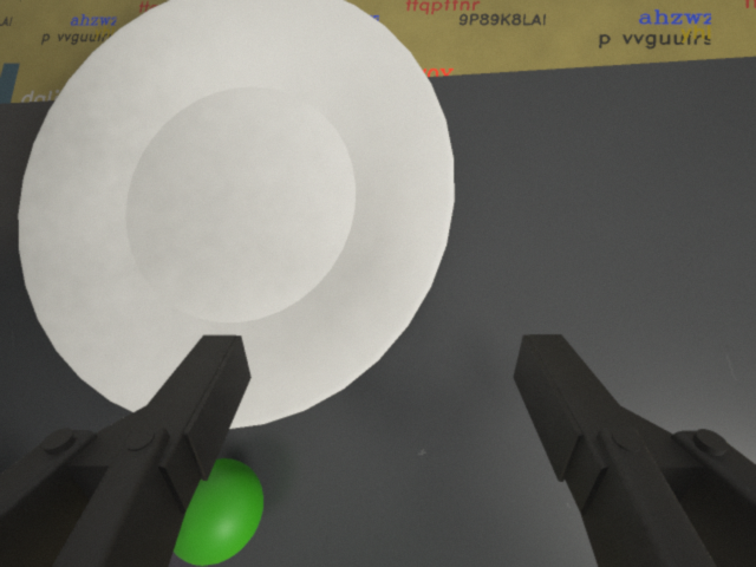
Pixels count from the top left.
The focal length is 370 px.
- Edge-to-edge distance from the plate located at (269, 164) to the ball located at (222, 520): 1.4 centimetres
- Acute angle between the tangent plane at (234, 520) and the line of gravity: 38°
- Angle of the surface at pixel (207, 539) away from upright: 67°
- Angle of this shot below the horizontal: 80°
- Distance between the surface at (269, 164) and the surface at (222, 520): 16.5 centimetres
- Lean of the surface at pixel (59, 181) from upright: 71°
